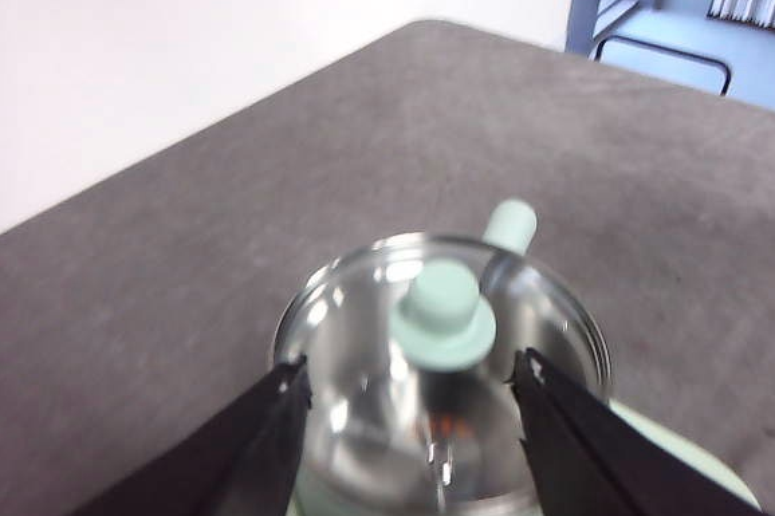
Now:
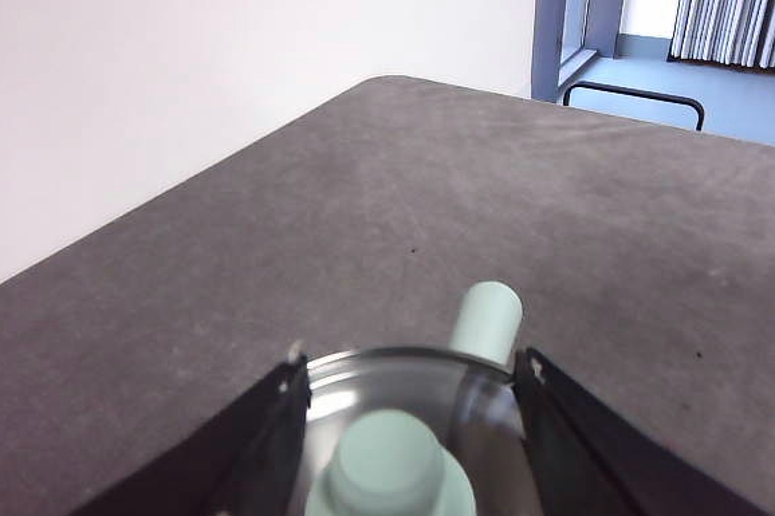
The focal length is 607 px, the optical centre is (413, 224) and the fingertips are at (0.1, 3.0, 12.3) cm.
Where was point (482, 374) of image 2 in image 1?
[506, 259]
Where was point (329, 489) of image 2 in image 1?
[404, 306]
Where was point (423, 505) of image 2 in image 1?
[464, 318]
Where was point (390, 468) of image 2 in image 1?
[448, 290]
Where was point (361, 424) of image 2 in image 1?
[430, 266]
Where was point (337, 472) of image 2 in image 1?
[413, 292]
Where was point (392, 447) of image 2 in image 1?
[450, 279]
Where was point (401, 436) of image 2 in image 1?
[456, 274]
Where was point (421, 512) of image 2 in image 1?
[462, 322]
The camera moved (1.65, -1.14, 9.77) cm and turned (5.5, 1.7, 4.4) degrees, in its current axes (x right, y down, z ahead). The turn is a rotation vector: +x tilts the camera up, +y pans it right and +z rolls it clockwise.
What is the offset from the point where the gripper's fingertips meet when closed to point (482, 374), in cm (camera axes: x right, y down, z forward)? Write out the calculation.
In image 1: (506, 259)
Lens distortion: small
With the camera's turn undone = (506, 259) rotated by (-5.5, -1.7, -4.4) degrees = (493, 311)
Disparity in y = 311 − 374 = -63 px
Pixels from centre = 311 − 224 = 87 px
Depth = (focal length × move down − pixels from centre × move ahead) / disparity = (607 × (-1.14) − 87 × 9.77) / (-63) = (-691.98 − 849.99) / (-63) = -1541.97 / (-63) = 24.5 cm
Right of the camera = (x − centre x) × depth / focal length = (482 − 413) × 24.5 / 607 = 2.8 cm
Down from the camera = (y − centre y) × depth / focal length = (374 − 224) × 24.5 / 607 = 6.1 cm
From the fingertips = (right, down, depth) − fingertips = (2.8, 6.1, 24.5) − (0.1, 3.0, 12.3) = (2.7, 3.1, 12.2) cm
If I closed now, would that point be between the fingertips? no
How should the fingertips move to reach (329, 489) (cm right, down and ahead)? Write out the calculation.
In image 1: (404, 306)
Lens distortion: small
With the camera's turn undone = (404, 306) rotated by (-5.5, -1.7, -4.4) degrees = (394, 367)
Disparity in y = 367 − 489 = -122 px
Pixels from centre = 367 − 224 = 143 px
Depth = (focal length × move down − pixels from centre × move ahead) / disparity = (607 × (-1.14) − 143 × 9.77) / (-122) = (-691.98 − 1397.11) / (-122) = -2089.09 / (-122) = 17.1 cm
Right of the camera = (x − centre x) × depth / focal length = (329 − 413) × 17.1 / 607 = -2.4 cm
Down from the camera = (y − centre y) × depth / focal length = (489 − 224) × 17.1 / 607 = 7.5 cm
From the fingertips = (right, down, depth) − fingertips = (-2.4, 7.5, 17.1) − (0.1, 3.0, 12.3) = (-2.5, 4.5, 4.8) cm
If I closed now, would that point be between the fingertips? no
